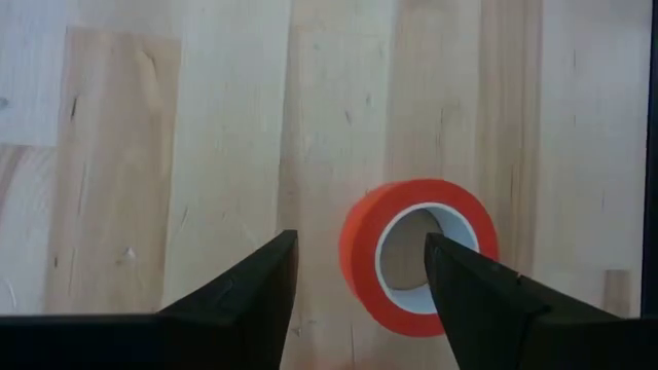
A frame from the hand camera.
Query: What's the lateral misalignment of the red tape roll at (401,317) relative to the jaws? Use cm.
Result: 2.0 centimeters to the right.
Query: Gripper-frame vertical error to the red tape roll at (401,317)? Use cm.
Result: 4.6 centimeters down.
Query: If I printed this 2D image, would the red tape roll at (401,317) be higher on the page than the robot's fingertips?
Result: No.
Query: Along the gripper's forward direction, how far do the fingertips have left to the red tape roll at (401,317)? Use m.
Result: 0.020 meters.
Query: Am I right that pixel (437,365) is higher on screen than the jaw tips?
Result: No.
